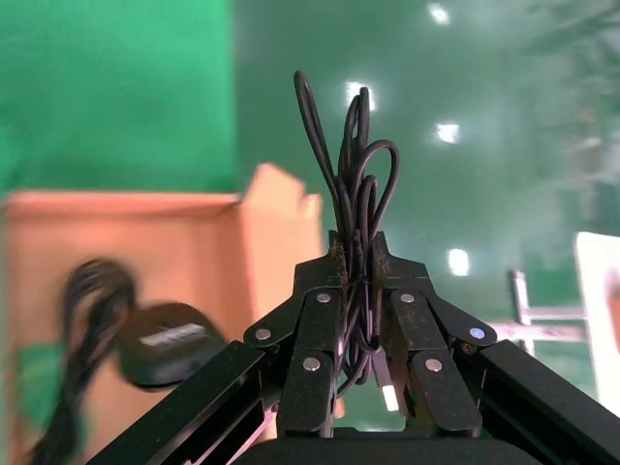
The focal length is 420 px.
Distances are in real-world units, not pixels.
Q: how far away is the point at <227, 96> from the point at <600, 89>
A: About 2268 millimeters apart.
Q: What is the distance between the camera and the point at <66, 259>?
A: The camera is 341 millimeters from the point at <66, 259>.
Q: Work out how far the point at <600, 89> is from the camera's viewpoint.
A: Around 2038 millimeters.
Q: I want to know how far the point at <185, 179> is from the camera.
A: 425 millimeters, roughly.
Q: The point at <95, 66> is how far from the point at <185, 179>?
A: Roughly 125 millimeters.
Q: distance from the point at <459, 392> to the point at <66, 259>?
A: Approximately 343 millimeters.
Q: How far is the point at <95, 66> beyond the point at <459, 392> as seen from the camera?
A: The gap is 308 millimeters.
